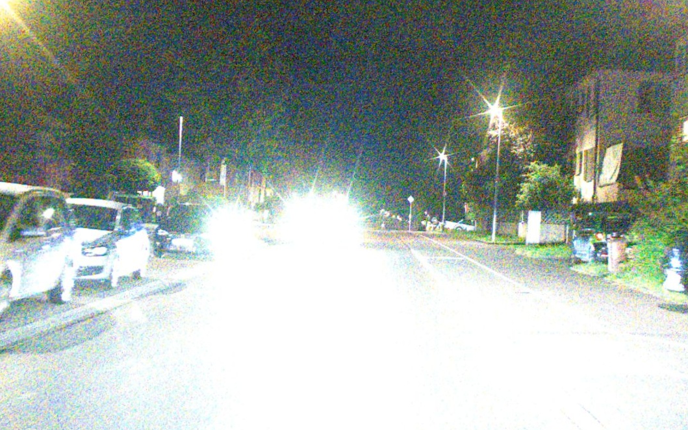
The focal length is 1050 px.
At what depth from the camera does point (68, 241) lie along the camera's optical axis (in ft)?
50.4

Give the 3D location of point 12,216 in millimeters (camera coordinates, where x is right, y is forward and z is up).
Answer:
(-4183, 13577, -16)

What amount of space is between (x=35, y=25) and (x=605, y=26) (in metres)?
26.2

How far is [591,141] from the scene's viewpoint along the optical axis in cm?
4855

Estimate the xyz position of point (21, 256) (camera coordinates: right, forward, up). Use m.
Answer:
(-4.04, 13.47, -0.50)

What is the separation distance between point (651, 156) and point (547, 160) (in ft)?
22.4

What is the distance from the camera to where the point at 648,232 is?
21970 millimetres

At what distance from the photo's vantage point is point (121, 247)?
1849 cm

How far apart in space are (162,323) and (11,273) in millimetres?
1927

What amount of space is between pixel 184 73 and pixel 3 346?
1106 inches

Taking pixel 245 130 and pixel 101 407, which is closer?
pixel 101 407

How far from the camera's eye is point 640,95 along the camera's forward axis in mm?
46496

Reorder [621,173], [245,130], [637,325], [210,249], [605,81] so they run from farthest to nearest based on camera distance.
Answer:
[605,81] → [621,173] → [245,130] → [210,249] → [637,325]

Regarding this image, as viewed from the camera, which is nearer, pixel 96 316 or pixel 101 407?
pixel 101 407

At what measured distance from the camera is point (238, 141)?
122ft

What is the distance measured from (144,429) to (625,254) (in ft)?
62.4

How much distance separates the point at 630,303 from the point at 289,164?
132 ft

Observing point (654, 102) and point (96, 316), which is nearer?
point (96, 316)

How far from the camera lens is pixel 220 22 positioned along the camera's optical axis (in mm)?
39737

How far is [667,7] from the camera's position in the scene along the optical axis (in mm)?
50060

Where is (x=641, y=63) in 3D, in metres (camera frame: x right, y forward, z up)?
(13.26, 46.03, 6.43)

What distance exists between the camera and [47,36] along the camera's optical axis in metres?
37.8

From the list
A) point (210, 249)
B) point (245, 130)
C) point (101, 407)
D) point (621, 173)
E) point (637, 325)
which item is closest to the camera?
point (101, 407)
